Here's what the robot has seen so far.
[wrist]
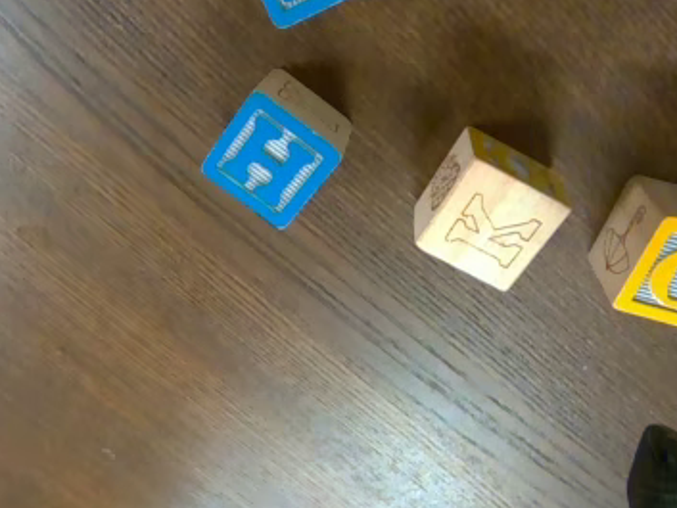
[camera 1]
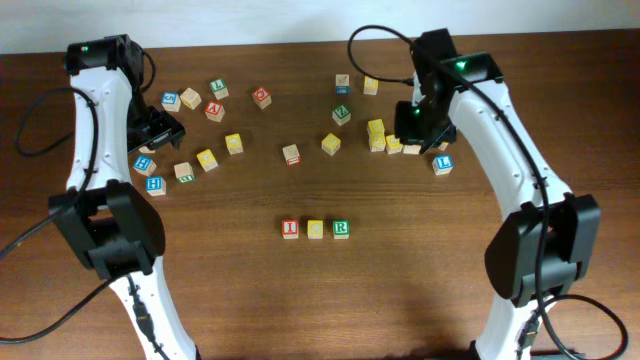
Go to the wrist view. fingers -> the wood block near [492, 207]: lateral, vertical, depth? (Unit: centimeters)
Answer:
right 5.6, up 1.1 and forward 8.4
